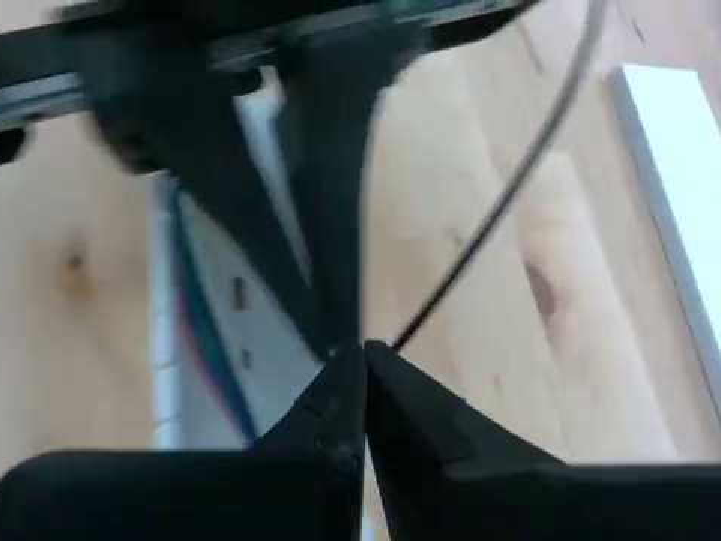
> Q: distance between the spot at pixel (600, 277) and the spot at pixel (544, 90) in m? Format: JSON
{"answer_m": 0.103}
> Work out how far the spot at pixel (600, 277) is from the camera's viewpoint. Report lengths in m. Format: JSON
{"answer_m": 0.231}
> Tell me how far it is between the spot at pixel (467, 175) and the spot at pixel (9, 233). Report lengths in m. Format: JSON
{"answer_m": 0.189}
> Which is the more faraway one, the spot at pixel (75, 152) or the spot at pixel (292, 301)? Format: JSON
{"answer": "spot at pixel (75, 152)"}
> Does the spot at pixel (9, 233) lie beyond 0.4 m of the camera? Format: JSON
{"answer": false}
> So how far away from us is the spot at pixel (467, 175) in this picture in m? Format: JSON
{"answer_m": 0.229}
> What's the straight distance from the spot at pixel (457, 380) over to the spot at pixel (292, 301) in m? Format: JSON
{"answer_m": 0.094}
